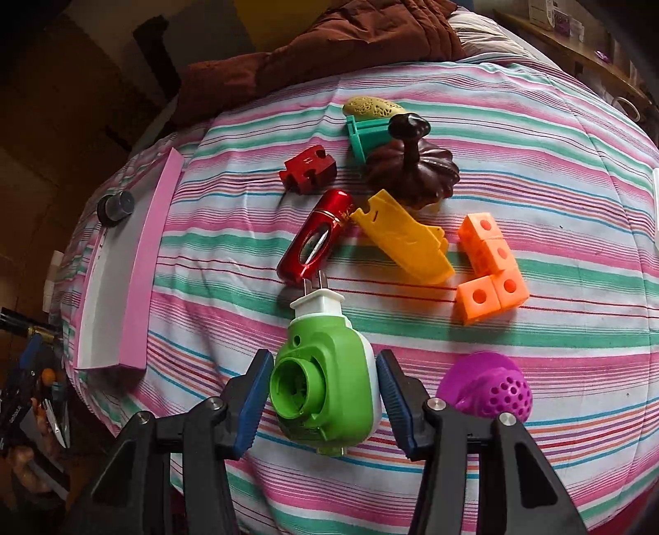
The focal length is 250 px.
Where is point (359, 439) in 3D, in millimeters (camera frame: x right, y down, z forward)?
(15, 66, 94)

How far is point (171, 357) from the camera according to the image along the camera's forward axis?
0.18 metres

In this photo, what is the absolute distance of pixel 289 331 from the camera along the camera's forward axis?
0.417 feet

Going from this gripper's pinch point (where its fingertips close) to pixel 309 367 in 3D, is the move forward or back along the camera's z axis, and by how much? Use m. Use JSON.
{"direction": "back", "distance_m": 0.030}

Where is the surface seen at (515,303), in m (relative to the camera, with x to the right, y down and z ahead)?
(0.102, 0.008, 0.106)

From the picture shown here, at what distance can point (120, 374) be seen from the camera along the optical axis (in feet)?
0.67

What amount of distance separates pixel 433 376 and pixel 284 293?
11.0cm

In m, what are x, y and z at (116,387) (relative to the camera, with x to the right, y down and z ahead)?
(-0.243, 0.117, 0.204)

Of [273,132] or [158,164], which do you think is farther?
[158,164]

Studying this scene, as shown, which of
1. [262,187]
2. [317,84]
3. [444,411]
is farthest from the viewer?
[317,84]

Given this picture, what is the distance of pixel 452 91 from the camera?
19.6 centimetres

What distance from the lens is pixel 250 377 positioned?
0.306 ft

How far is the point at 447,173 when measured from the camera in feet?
0.44

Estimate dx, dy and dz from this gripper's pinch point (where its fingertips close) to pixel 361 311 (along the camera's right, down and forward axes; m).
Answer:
(0.022, -0.022, 0.024)

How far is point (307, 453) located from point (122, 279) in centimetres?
30.7

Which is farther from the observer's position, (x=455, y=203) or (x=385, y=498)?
(x=455, y=203)

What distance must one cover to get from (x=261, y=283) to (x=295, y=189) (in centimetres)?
8.5

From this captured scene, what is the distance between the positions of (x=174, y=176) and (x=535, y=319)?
0.41 m

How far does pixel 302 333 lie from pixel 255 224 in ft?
0.40

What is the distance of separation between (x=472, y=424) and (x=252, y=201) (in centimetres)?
22.7

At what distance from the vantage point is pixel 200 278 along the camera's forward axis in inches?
7.94

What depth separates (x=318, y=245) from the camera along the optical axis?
157mm

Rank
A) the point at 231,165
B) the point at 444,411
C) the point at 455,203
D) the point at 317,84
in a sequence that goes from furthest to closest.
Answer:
1. the point at 317,84
2. the point at 231,165
3. the point at 455,203
4. the point at 444,411

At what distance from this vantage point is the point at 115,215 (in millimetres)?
295

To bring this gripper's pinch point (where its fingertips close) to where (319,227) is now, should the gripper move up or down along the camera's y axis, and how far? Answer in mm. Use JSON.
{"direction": "up", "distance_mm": 75}

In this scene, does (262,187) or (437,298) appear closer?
(437,298)

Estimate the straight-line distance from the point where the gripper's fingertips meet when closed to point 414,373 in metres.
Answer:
0.05
